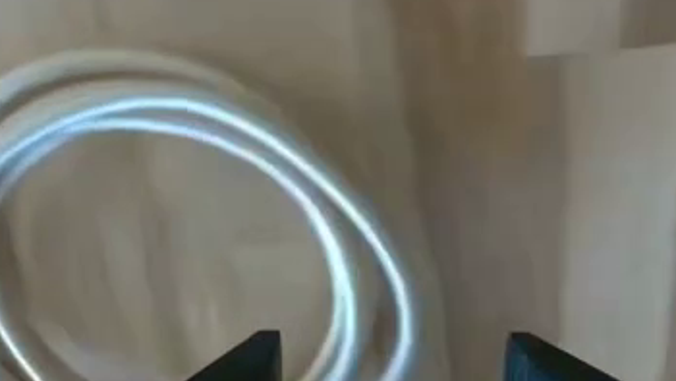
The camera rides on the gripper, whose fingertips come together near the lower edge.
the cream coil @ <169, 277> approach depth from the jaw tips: 9.1 centimetres
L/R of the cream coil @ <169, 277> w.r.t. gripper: left
